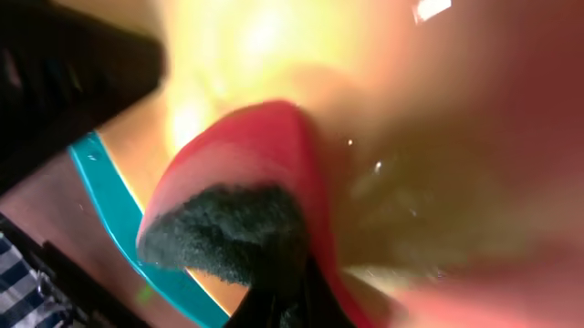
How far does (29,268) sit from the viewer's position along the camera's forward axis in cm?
37.8

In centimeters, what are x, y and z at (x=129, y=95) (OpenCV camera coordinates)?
(-4.4, -1.9, 8.1)

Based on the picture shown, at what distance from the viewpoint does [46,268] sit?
14.16 inches

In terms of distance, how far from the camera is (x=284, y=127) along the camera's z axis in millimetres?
80

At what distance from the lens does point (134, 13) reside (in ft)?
0.278

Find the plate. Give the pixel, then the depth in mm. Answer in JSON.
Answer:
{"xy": [275, 55], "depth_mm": 72}

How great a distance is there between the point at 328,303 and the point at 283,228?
0.021 meters

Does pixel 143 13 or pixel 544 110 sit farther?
pixel 143 13

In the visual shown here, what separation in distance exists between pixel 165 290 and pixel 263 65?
149 mm

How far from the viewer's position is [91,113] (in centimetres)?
7.5

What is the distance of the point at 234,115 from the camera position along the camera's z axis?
88mm

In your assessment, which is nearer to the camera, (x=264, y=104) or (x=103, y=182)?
(x=264, y=104)

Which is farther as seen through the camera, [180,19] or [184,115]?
[184,115]

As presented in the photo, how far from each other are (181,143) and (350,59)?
0.073 meters

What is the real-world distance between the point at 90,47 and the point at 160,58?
0.021 m

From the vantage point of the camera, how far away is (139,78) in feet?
0.270

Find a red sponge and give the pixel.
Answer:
[234, 173]

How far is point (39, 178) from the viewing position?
242 millimetres

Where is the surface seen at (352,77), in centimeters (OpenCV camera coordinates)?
(1.4, -1.9, 6.5)
